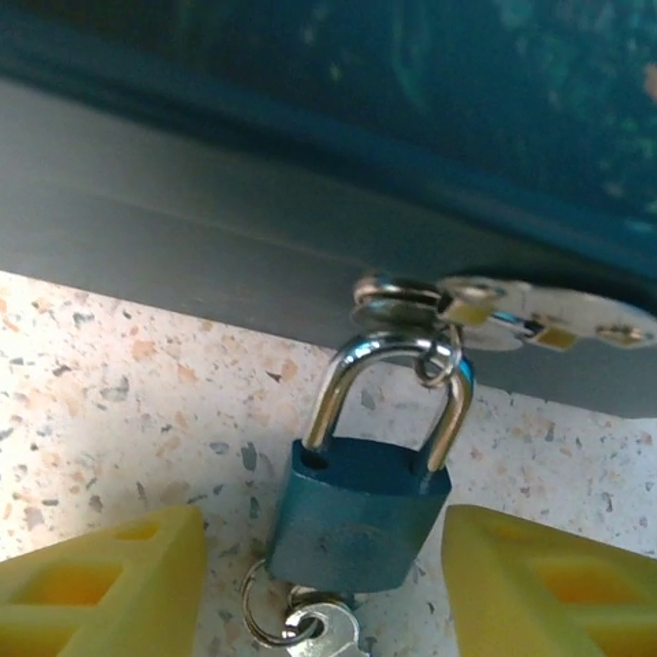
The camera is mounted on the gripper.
Input: If the robot must leave behind whichever item appears nearer the top of the photo, which of the padlock @ <363, 500> or the silver shackle @ <409, 341> does it take? Answer in JSON.
Output: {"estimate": "the padlock"}
Input: In a nearest-first ordering of the silver shackle @ <409, 341> and the key @ <338, 637> by distance from the camera, would placing the key @ <338, 637> second be wrong or correct? Answer in JSON.
Output: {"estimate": "correct"}
